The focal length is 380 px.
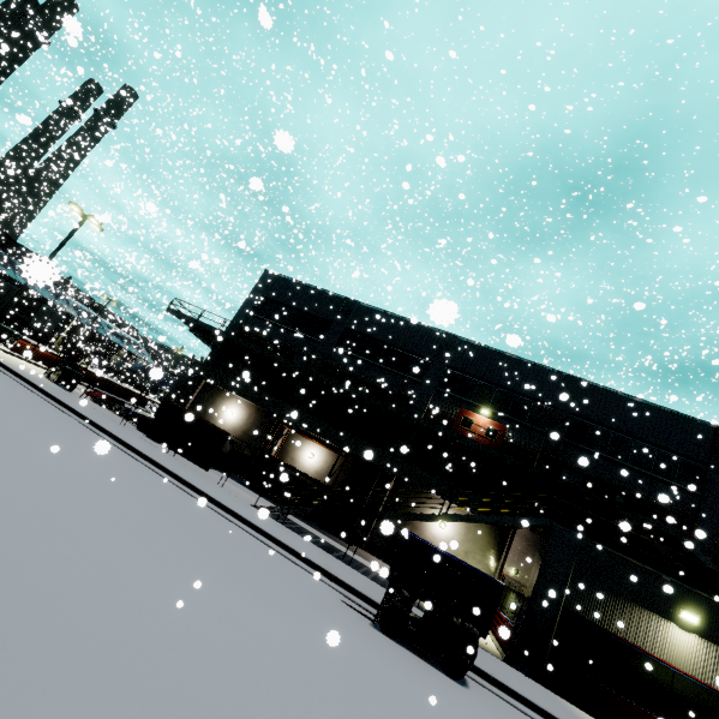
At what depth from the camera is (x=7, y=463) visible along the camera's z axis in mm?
7750

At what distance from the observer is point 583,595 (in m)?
13.6

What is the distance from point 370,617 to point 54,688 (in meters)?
8.59

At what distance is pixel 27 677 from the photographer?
3.40 meters

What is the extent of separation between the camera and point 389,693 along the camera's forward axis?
273 inches

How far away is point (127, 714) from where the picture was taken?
3.58m

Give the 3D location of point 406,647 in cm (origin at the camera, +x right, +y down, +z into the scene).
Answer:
(120, 741, 990)

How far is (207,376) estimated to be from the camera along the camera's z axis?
27.7 m

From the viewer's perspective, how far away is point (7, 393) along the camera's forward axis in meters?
13.9

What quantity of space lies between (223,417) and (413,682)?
74.2 feet

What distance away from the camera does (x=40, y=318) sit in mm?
41916

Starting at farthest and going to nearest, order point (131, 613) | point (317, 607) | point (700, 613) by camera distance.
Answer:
point (700, 613)
point (317, 607)
point (131, 613)

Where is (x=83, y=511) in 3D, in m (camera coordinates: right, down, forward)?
(-5.43, 3.00, 7.45)

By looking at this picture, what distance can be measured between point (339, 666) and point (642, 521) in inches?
701

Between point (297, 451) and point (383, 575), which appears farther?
point (297, 451)

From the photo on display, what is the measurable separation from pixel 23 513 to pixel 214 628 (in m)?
3.66

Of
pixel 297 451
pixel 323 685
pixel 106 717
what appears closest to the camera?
pixel 106 717

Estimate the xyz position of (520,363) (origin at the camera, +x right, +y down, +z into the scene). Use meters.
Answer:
(10.60, 0.25, 25.59)

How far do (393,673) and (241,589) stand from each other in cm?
351

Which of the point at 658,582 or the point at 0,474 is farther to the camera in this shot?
the point at 658,582

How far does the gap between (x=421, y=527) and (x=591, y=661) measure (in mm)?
11254

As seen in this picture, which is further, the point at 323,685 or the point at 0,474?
the point at 0,474

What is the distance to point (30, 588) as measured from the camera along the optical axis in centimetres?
455
